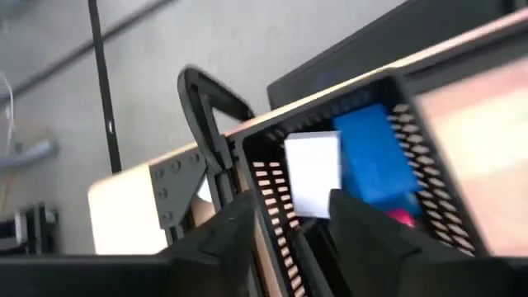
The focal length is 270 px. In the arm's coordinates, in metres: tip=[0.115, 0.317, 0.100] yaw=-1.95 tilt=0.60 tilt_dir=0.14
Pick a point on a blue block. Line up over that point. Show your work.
Blue block: at (375, 157)
Where the gripper would land: (318, 196)
Gap right in the image ≈ 0.038 m
Gap up in the image ≈ 0.025 m
Image right, in the arm's axes = (cos(yaw), sin(yaw)) = (cos(-1.95), sin(-1.95)) = (-0.370, -0.929)
Image up, in the arm's axes = (-sin(yaw), cos(yaw)) = (0.929, -0.370)
Move = gap right × image right + gap up × image up = 0.038 × (-0.370, -0.929) + 0.025 × (0.929, -0.370) = (0.009, -0.045) m
Goal = tip + move = (0.115, 0.317) + (0.009, -0.045) = (0.124, 0.272) m
Distance to move = √(0.009² + (-0.045)²) = 0.046 m
Lined up before moving (within 0.02 m)? 0.046 ≥ 0.02, so no
